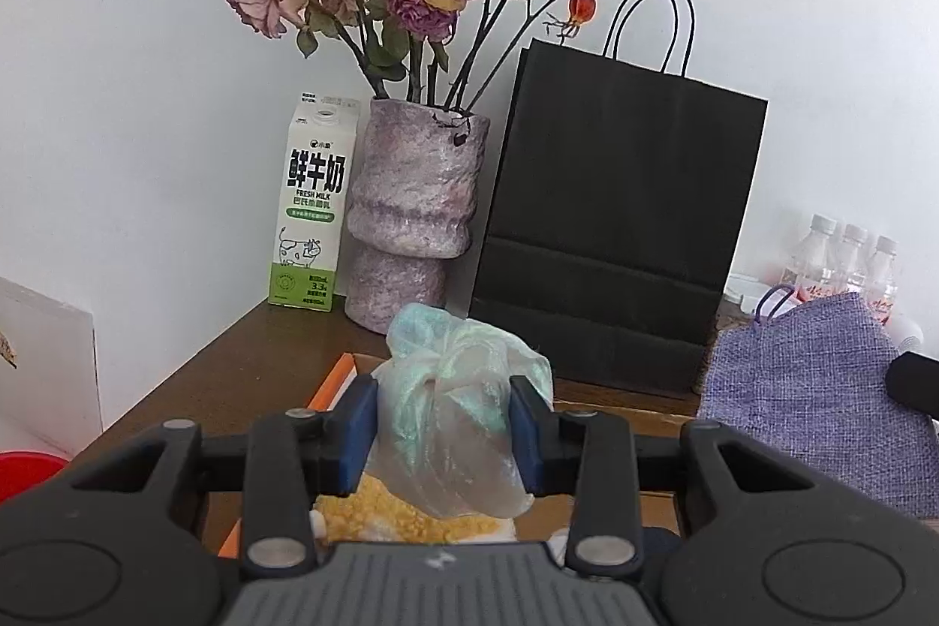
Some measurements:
width of the white-and-green milk carton seen at (311, 207) less than 4 cm? (Y/N)
N.

Along the camera's axes, how far is it from the white-and-green milk carton seen at (311, 207) to the yellow fuzzy plush toy seen at (373, 511) in each of left/right, up/down and forward/back? Measure in centimetres.
right: 10.6; down: 17.3; back: 33.6

